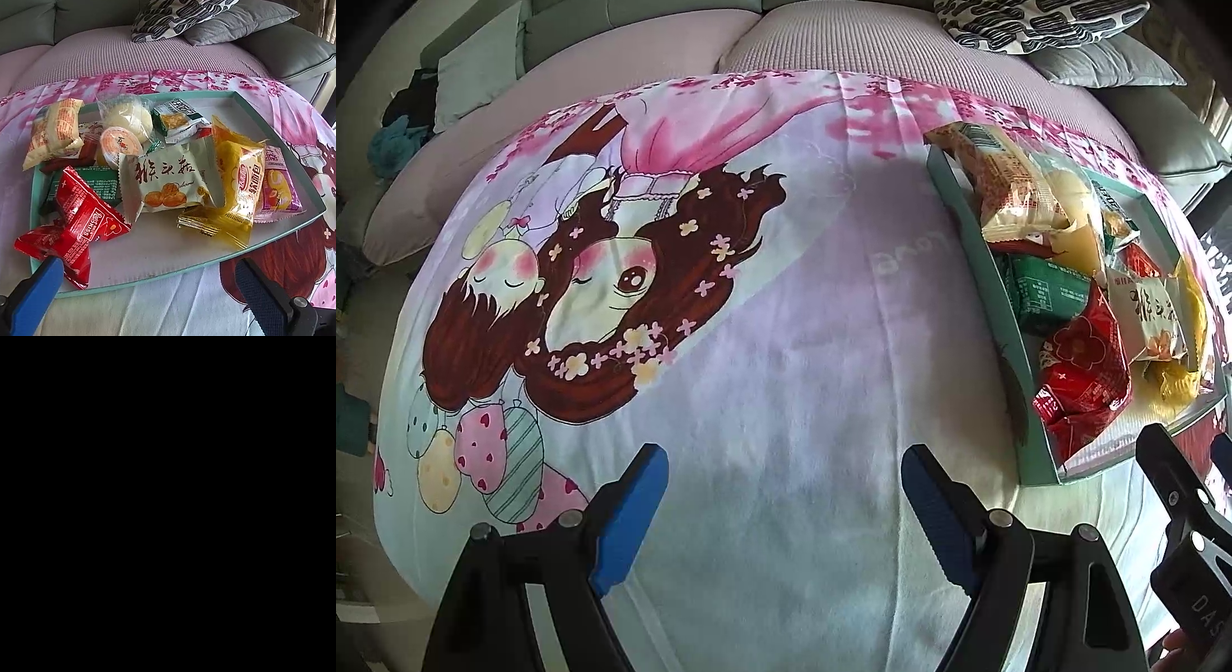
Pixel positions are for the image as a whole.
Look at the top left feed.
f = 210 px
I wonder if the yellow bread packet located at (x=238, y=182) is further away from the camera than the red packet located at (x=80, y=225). yes
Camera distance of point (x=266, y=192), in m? ~0.173 m
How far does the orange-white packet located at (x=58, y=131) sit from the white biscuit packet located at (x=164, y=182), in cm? ~10.7 cm
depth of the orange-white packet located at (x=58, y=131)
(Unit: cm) ~16.9 cm
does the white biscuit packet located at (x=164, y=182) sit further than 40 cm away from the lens no
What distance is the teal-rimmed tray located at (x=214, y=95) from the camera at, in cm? ~30.3 cm
